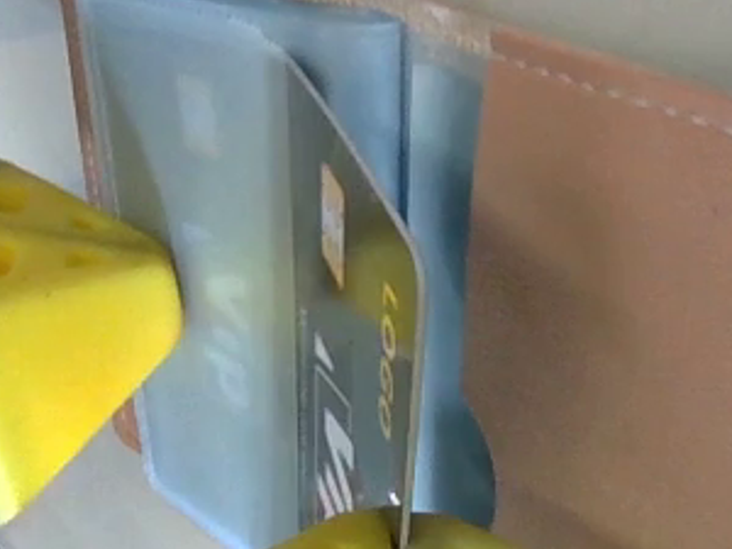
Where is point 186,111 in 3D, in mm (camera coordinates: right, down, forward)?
(-25, -23, 132)

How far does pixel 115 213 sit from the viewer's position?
0.159 meters

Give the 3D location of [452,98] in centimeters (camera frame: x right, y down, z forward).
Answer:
(1.0, -2.0, 11.0)

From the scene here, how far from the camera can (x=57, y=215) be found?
5.86 inches

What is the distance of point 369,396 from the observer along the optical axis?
107 millimetres

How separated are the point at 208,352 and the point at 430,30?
65 millimetres

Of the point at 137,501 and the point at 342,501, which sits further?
the point at 137,501

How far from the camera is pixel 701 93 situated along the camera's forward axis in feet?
0.282

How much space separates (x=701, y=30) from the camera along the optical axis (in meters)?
0.084

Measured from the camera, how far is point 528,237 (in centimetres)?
10.8

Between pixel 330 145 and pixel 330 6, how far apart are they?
0.072 ft

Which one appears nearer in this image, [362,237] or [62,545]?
[362,237]

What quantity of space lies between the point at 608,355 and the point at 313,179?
0.039 m

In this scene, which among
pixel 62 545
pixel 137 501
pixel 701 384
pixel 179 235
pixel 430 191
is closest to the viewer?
pixel 701 384

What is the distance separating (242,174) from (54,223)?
0.120ft

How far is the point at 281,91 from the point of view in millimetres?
116

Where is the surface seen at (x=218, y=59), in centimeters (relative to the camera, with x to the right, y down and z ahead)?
(-1.9, -2.8, 12.3)

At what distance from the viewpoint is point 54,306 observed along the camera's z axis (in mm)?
130

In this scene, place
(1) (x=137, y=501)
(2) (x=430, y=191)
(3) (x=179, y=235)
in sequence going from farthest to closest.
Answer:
1. (1) (x=137, y=501)
2. (3) (x=179, y=235)
3. (2) (x=430, y=191)

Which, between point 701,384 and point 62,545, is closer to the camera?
point 701,384

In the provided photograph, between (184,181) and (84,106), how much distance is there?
0.167ft

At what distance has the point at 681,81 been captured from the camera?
0.087 meters
